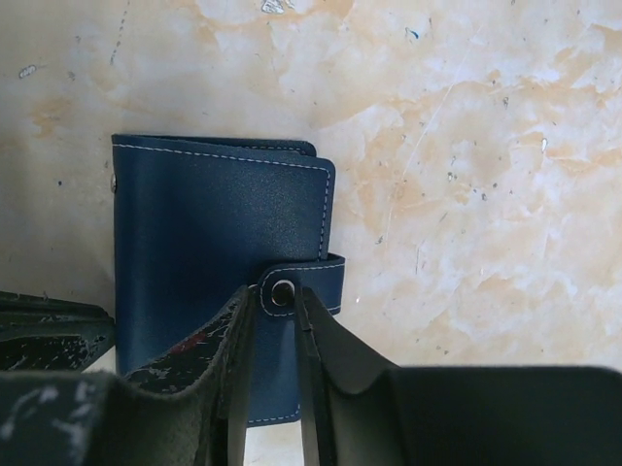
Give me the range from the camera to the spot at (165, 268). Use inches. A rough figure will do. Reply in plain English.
It's 5 inches away.

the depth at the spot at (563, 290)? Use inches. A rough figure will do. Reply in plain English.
It's roughly 9 inches from the lens.

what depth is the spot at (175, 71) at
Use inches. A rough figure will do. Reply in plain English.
The spot at (175, 71) sits about 6 inches away.

